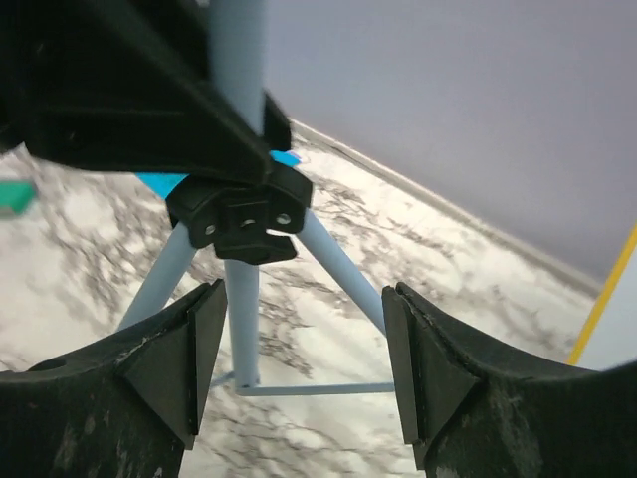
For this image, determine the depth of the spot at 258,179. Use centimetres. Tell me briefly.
The spot at 258,179 has a depth from the camera of 15.0 centimetres.
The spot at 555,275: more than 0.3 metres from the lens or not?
yes
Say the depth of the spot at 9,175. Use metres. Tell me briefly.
Relative to the camera, the spot at 9,175 sits at a depth of 0.514 metres.
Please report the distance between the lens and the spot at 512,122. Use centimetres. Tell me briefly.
The estimated depth of the spot at 512,122 from the camera is 48.5 centimetres.
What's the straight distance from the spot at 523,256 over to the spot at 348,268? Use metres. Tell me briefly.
Going straight from the spot at 523,256 to the spot at 348,268 covers 0.422 metres.
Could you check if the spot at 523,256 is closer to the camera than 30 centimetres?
no
